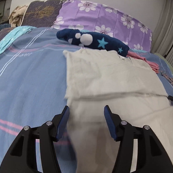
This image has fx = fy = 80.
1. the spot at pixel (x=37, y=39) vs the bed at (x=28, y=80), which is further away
spot at pixel (x=37, y=39)
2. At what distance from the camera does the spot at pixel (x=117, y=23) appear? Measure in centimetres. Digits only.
77.0
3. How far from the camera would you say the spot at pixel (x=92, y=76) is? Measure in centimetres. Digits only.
19.6
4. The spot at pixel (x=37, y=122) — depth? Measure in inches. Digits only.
4.2
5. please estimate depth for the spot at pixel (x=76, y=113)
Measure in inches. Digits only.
5.0
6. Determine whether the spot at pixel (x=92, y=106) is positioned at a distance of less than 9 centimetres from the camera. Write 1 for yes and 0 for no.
0
